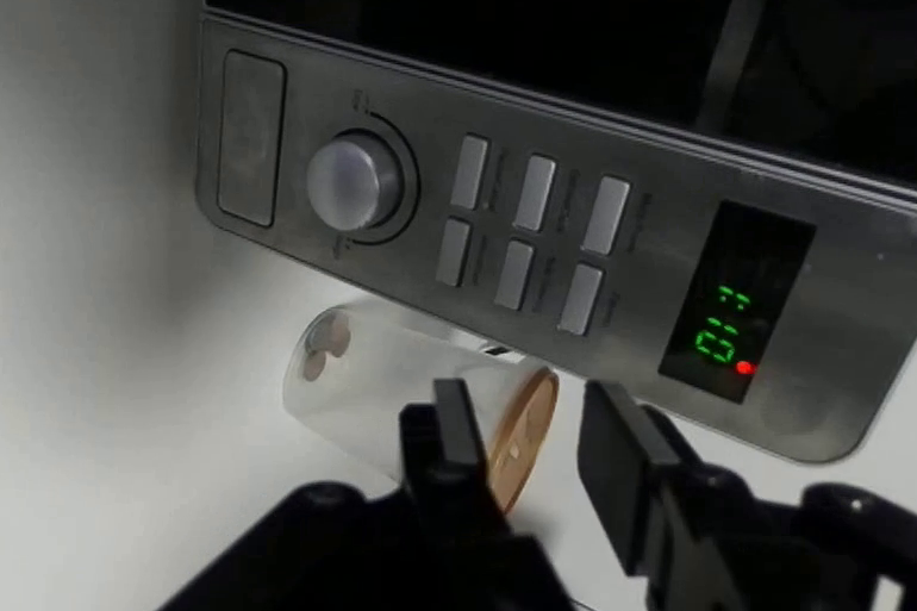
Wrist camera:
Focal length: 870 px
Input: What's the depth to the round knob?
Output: I'd estimate 26.0 cm.
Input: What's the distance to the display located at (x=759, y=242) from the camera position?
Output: The display located at (x=759, y=242) sits about 21.5 cm away.
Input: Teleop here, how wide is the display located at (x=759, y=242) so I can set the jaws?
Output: I'd estimate 2.3 cm.
